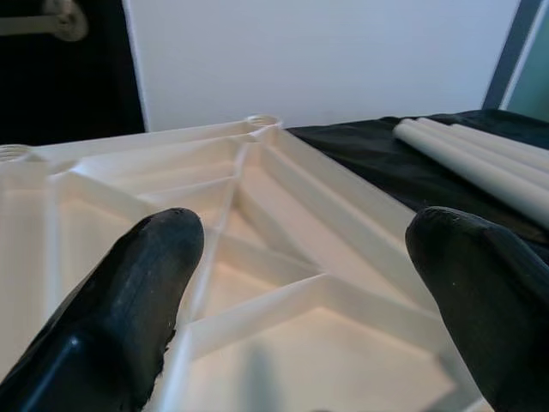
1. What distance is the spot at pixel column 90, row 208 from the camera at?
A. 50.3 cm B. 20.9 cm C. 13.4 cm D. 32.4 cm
D
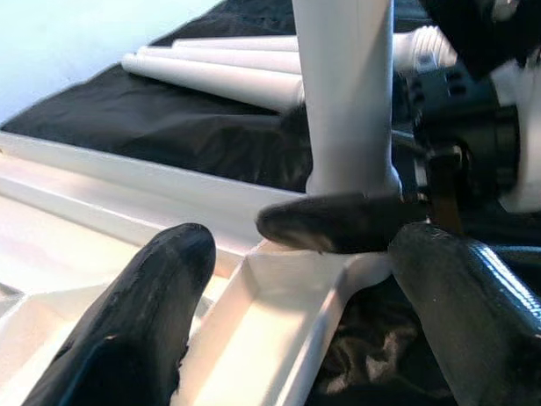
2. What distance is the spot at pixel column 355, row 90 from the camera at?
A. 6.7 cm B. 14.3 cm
B
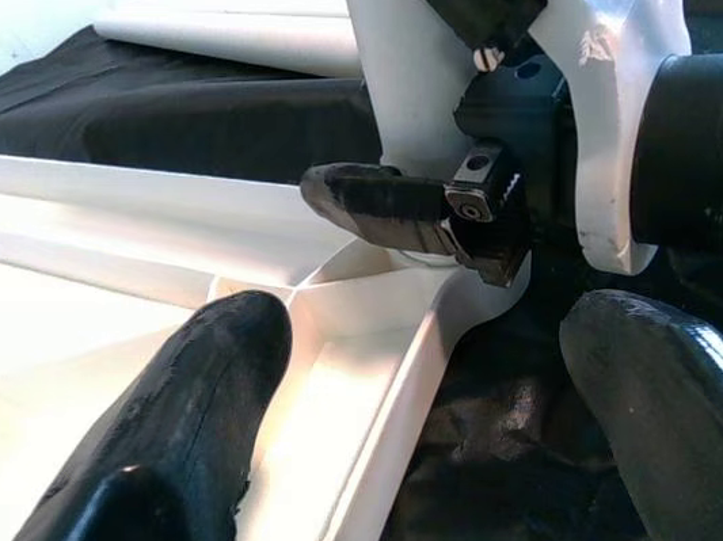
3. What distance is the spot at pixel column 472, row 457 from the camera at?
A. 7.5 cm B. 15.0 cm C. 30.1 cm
B
